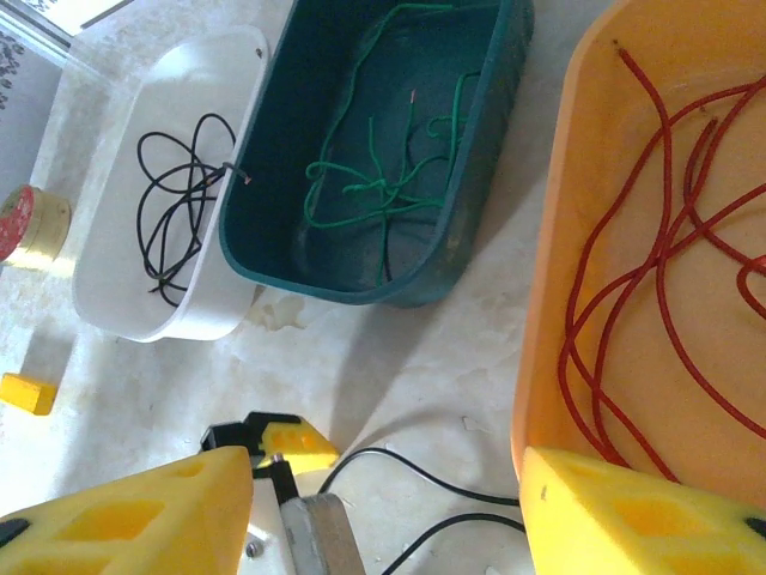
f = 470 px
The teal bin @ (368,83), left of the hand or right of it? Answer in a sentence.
It's left for the teal bin @ (368,83).
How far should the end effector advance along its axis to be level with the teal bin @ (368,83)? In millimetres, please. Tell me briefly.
320 millimetres along the approach axis.
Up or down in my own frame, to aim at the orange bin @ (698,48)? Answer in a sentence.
Move up in the image.
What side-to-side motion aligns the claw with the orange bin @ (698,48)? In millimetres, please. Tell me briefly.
About 147 millimetres to the right.
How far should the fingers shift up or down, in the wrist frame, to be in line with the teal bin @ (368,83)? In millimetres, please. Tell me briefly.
Roughly 60 millimetres up.
